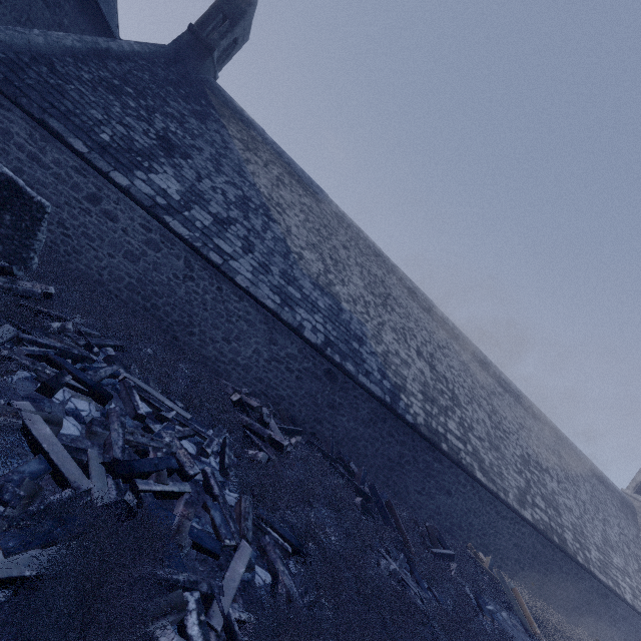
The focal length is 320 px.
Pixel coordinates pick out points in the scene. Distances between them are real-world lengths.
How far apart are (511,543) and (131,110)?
71.1 feet

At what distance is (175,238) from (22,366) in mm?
5532

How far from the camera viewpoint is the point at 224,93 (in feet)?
47.5

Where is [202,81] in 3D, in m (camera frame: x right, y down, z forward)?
(-5.02, -10.18, 13.66)

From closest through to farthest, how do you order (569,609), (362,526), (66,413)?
(66,413) → (362,526) → (569,609)

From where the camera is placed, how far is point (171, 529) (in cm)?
338

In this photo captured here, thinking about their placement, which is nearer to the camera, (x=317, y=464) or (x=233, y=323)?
(x=317, y=464)

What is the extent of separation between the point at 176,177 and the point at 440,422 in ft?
42.0

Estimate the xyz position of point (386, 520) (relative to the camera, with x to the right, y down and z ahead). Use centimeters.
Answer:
(179, 546, 875)

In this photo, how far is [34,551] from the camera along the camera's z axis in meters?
2.50

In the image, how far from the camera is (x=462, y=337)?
1931 centimetres

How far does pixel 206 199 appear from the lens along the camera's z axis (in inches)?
402

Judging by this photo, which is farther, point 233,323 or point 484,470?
point 484,470

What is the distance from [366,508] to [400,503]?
3.54m

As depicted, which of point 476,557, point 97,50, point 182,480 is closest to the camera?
point 182,480

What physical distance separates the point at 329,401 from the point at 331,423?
0.79m

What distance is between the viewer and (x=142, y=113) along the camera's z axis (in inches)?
403

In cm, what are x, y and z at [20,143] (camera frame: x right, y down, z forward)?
(-737, -435, 788)

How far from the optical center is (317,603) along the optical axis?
4172 mm

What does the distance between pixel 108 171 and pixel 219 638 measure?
973 centimetres

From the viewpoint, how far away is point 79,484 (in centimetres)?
330

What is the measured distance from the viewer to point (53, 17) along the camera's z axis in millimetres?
10914

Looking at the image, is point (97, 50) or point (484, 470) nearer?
point (97, 50)
